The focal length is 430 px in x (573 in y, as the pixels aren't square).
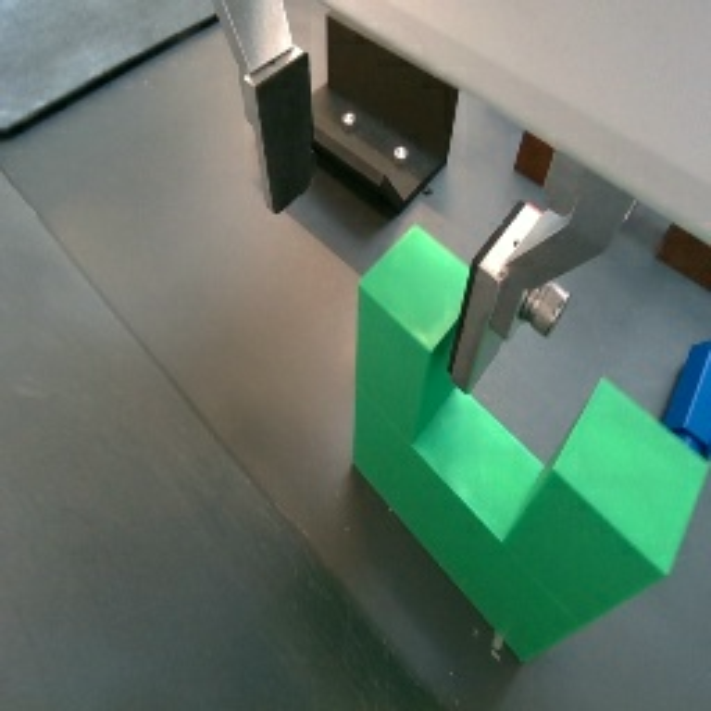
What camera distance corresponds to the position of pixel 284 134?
0.135 m

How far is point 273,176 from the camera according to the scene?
14.0 centimetres

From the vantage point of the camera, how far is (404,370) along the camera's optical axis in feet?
0.471

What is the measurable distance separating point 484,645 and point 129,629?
5.51 inches

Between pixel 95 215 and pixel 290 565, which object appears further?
pixel 95 215

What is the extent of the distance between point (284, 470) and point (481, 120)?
275 millimetres

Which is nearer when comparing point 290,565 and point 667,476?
point 667,476

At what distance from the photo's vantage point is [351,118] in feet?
1.099

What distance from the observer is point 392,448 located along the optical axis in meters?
0.178

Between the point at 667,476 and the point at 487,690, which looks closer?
the point at 667,476

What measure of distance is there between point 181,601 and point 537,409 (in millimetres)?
188

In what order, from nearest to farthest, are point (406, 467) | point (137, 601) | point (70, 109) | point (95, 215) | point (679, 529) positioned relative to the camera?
point (679, 529), point (137, 601), point (406, 467), point (95, 215), point (70, 109)

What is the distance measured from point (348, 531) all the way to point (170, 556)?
0.084 m

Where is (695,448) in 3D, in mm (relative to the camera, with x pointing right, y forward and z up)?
(169, 209, -34)

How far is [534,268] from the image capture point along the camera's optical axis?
9.8 cm

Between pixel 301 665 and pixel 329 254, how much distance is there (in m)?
0.191

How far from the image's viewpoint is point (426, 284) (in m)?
0.140

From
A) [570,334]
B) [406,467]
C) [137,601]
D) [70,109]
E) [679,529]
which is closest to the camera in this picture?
[679,529]

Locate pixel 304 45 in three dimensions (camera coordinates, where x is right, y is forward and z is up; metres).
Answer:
(-0.041, 0.411, 0.221)

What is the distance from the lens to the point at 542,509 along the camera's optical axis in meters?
0.123

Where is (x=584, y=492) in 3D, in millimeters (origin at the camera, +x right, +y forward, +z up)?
(60, 109, -26)

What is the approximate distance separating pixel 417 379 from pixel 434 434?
34 mm

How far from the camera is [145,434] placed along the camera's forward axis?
18.9 centimetres
